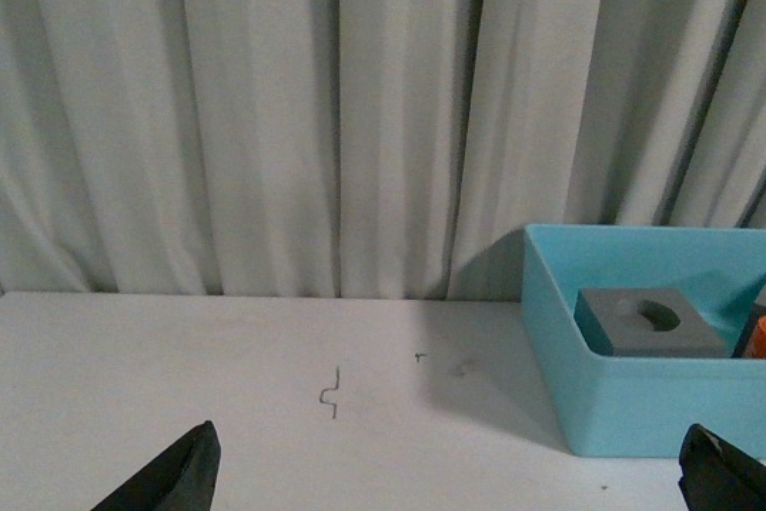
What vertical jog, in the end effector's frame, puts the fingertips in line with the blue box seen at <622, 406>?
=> Down by 19.6 centimeters.
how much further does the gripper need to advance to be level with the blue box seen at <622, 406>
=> Around 24.4 centimeters.
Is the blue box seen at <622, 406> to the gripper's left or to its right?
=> Right.
